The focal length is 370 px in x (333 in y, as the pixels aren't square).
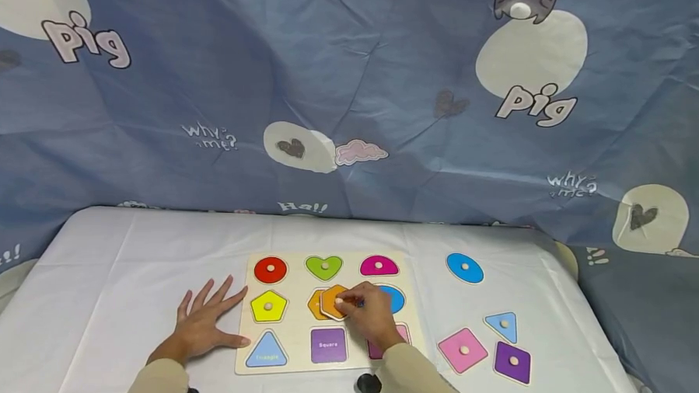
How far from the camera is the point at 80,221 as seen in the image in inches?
28.14

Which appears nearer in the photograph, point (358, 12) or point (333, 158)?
point (358, 12)

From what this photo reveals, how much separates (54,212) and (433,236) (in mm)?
724

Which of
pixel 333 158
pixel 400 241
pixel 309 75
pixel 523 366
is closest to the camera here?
pixel 309 75

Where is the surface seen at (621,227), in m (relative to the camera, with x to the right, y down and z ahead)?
(0.456, 0.057, 0.635)

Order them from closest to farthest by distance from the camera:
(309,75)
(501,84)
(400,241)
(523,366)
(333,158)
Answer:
(309,75) → (501,84) → (333,158) → (523,366) → (400,241)

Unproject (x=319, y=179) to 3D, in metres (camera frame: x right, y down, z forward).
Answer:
(-0.054, -0.033, 0.660)

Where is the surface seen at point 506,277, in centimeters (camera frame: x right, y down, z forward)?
(30.6, 17.5, 74.8)

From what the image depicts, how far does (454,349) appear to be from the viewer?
63.4 cm

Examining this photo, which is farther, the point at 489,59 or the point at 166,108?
the point at 166,108

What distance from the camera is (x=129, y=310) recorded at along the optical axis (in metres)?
0.606

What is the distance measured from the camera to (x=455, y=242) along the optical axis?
2.624 ft

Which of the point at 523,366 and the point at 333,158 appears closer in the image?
the point at 333,158

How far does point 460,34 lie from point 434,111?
12.7 cm

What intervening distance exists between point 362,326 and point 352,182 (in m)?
0.257

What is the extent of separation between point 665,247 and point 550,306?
0.233 meters

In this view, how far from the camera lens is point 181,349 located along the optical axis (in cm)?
51.5

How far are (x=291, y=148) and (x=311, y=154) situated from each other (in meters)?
0.035

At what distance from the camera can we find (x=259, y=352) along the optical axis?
0.593 meters

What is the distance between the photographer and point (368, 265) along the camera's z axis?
720 mm

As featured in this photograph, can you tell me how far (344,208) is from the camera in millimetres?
747

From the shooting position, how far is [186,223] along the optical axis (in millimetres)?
737

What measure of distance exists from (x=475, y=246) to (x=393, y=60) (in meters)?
0.499
